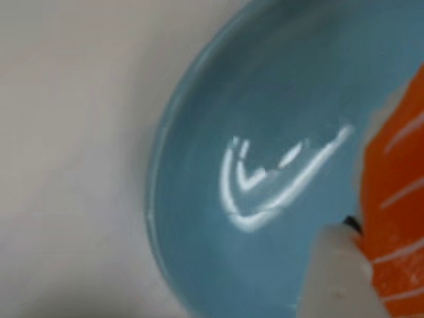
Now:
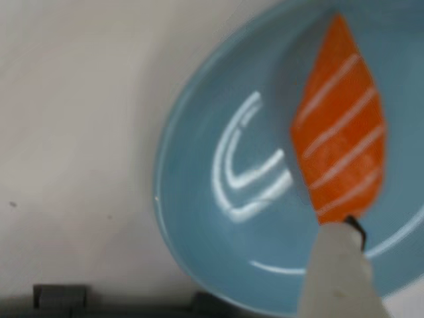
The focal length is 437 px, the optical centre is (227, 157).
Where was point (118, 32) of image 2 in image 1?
out of view
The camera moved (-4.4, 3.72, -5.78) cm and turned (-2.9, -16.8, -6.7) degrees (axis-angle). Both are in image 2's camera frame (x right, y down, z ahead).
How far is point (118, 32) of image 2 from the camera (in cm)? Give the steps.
Match in image 1: out of view, so can't triangulate
Depth ≈ 15.0 cm
